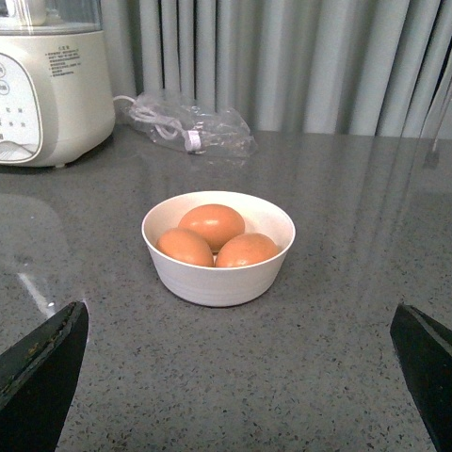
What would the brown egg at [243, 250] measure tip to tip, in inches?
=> about 1.7 inches
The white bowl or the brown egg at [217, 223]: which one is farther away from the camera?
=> the brown egg
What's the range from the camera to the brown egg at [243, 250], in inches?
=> about 10.4 inches
